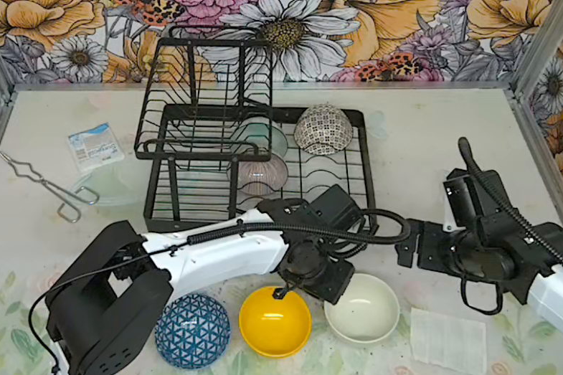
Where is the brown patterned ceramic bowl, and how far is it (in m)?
(321, 129), 1.120 m
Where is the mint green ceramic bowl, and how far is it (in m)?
(261, 135), 0.818 m
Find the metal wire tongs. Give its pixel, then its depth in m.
(69, 201), 1.048 m
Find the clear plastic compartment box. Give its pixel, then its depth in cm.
(449, 342), 87.2 cm
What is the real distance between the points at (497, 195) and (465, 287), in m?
0.20
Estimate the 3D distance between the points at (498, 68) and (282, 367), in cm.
84.9
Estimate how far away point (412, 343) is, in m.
0.87
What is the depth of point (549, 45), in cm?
117.0
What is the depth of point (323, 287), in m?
0.78
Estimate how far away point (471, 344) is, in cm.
86.9
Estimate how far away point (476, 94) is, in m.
1.24
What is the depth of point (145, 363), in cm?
85.4
